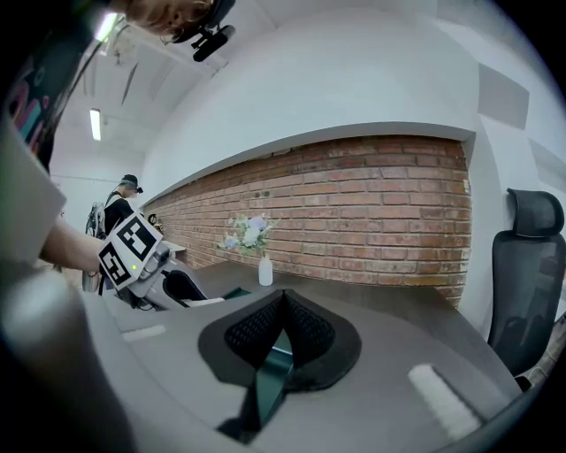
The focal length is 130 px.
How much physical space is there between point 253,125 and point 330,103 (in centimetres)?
40.3

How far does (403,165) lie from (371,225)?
300 millimetres

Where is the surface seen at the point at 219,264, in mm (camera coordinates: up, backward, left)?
(-259, -800, 426)

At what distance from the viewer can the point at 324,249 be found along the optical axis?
1.986 feet

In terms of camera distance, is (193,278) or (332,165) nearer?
(193,278)

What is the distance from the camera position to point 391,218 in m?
0.471

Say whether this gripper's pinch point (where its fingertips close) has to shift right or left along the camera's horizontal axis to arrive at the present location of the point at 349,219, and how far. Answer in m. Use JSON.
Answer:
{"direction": "right", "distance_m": 0.290}

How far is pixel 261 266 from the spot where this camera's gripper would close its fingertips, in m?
0.481

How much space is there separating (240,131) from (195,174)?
0.569m

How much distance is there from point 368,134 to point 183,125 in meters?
1.735

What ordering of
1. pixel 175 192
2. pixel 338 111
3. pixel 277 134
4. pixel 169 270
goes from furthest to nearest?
pixel 175 192 > pixel 277 134 > pixel 338 111 > pixel 169 270

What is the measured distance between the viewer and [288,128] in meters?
0.524

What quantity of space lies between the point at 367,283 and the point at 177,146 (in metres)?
1.971

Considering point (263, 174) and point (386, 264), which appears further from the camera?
point (263, 174)

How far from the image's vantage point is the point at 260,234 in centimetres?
46.5

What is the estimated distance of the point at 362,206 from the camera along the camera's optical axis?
527 millimetres

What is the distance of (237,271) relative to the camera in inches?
27.78

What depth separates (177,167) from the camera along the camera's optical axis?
3.459 ft

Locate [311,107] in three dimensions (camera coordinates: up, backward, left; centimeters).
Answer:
(51.3, -46.9, -11.6)

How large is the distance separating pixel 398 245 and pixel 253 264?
77.0 centimetres

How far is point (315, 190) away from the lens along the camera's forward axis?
621 mm

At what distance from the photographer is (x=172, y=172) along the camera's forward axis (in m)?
1.127

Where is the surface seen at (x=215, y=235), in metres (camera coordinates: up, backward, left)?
(-0.089, -0.973, 0.547)

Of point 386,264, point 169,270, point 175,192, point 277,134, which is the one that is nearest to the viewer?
point 169,270

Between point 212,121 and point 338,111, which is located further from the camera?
point 212,121

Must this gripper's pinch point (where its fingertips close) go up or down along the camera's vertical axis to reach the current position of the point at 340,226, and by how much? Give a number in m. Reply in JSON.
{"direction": "up", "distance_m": 0.042}

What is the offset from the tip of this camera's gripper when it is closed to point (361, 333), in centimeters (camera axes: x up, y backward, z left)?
(-22.3, -14.9, -20.0)
